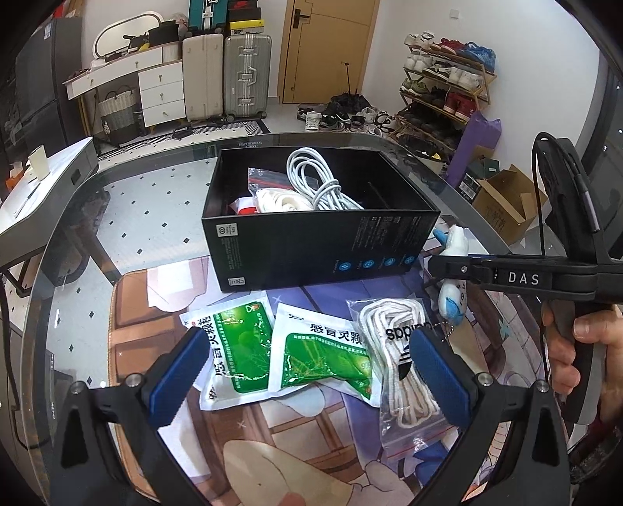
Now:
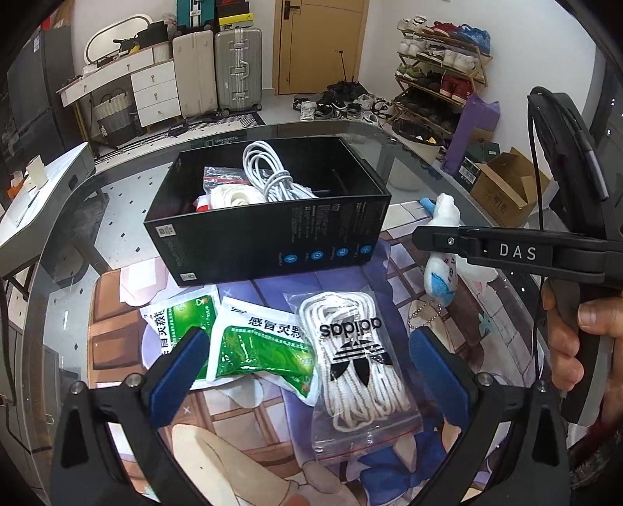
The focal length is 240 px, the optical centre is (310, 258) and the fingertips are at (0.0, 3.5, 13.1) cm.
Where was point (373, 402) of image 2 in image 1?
[430, 398]
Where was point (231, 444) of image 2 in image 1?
[293, 455]
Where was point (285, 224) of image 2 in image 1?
[348, 232]
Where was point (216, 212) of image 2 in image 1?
[279, 215]
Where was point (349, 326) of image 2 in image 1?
[408, 330]
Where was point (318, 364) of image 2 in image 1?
[383, 366]
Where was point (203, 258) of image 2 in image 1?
[256, 262]
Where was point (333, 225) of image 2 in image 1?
[390, 236]
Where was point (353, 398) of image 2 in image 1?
[415, 396]
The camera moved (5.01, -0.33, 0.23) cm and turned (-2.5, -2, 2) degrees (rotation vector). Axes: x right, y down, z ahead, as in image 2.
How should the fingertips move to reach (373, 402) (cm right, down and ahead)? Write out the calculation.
In image 1: (430, 398)
Lens distortion: too large to triangulate
Depth by eye ≈ 12.6 cm
Right of the camera ≈ 3.9 cm
Down from the camera ≈ 8.9 cm
From the fingertips = (right, down, depth) - fingertips = (3.9, 8.9, 12.6) - (0.0, 3.5, 13.1) = (3.9, 5.4, -0.5) cm
Would the fingertips close on that exact spot? no
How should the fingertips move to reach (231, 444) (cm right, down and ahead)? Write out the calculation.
In image 1: (293, 455)
Lens distortion: too large to triangulate
Depth by eye ≈ 11.7 cm
Right of the camera ≈ -5.2 cm
Down from the camera ≈ 12.4 cm
From the fingertips = (right, down, depth) - fingertips = (-5.2, 12.4, 11.7) - (0.0, 3.5, 13.1) = (-5.2, 8.9, -1.4) cm
Would the fingertips close on that exact spot? no
